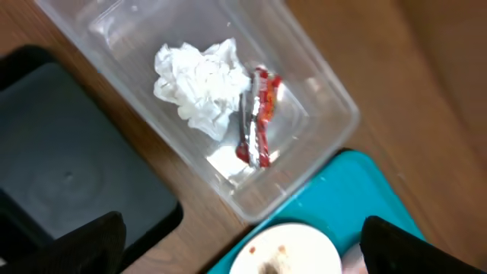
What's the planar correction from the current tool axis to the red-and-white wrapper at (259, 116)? 1.9 cm right, then 5.1 cm down
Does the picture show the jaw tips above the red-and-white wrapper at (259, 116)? No
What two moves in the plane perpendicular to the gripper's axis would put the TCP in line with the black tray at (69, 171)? 22.7 cm left, then 10.7 cm down
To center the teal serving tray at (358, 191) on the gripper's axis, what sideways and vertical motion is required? 19.3 cm right, then 19.5 cm down
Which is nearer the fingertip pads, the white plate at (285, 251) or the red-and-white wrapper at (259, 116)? The red-and-white wrapper
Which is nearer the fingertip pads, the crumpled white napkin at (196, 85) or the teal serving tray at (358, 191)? The crumpled white napkin
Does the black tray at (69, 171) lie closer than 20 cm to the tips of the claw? No
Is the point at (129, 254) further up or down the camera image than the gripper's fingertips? Down
